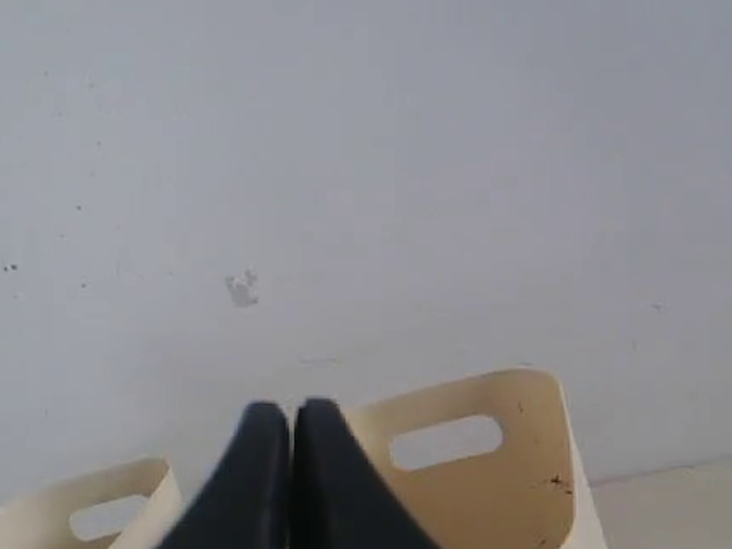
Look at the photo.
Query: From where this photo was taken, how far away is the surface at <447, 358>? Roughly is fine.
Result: 69 cm
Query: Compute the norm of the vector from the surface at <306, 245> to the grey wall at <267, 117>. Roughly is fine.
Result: 11 cm
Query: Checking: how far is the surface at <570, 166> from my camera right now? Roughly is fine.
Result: 62 cm
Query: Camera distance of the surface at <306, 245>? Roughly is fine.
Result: 68 cm
